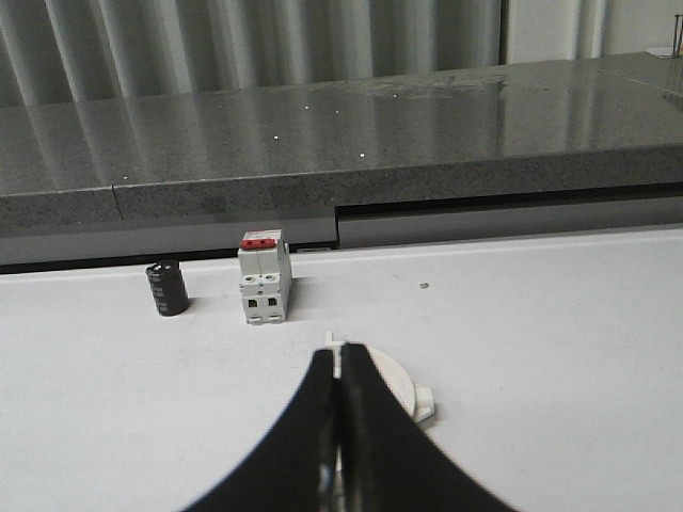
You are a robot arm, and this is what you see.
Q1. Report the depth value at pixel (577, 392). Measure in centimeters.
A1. 36.1 centimeters

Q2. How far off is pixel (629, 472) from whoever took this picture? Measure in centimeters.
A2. 30.1 centimeters

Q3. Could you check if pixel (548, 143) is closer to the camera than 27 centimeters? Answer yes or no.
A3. No

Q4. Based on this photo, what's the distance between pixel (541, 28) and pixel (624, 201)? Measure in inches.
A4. 24.5 inches

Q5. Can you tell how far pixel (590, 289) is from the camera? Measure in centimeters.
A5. 47.2 centimeters

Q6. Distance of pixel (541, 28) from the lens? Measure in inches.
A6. 41.1 inches

